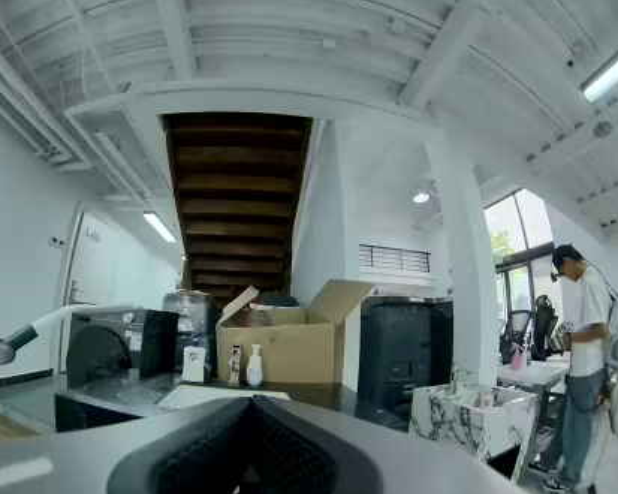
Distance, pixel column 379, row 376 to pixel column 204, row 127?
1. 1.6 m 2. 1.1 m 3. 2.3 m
3
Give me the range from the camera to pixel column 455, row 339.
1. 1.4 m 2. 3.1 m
1
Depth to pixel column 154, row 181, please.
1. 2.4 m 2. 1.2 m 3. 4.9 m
1
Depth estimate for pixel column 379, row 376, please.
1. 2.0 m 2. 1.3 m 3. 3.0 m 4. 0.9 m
2
